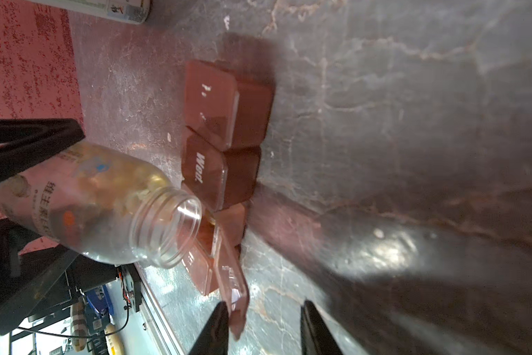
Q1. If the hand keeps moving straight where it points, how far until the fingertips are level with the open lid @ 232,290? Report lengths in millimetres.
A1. roughly 14 millimetres

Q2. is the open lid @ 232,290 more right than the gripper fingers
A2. no

